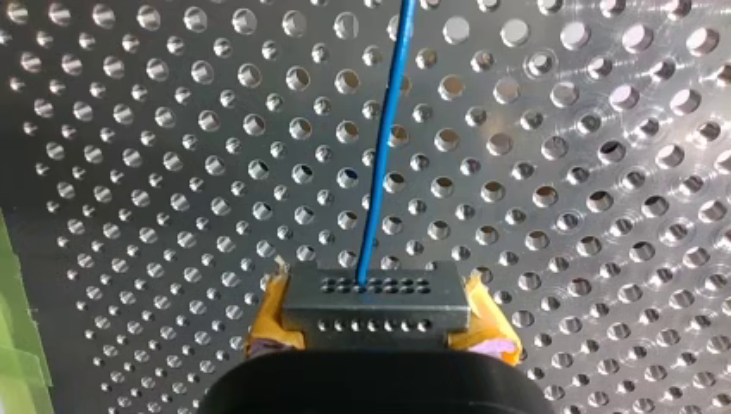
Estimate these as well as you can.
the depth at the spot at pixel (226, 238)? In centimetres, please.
25.0 centimetres
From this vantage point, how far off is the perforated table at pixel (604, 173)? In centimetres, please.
19.7 centimetres
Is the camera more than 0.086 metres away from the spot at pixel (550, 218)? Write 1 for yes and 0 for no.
1
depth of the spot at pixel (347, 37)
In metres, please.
0.193 metres
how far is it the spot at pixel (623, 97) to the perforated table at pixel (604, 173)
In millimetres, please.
29 millimetres
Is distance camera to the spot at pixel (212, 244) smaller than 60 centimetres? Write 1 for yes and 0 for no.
1
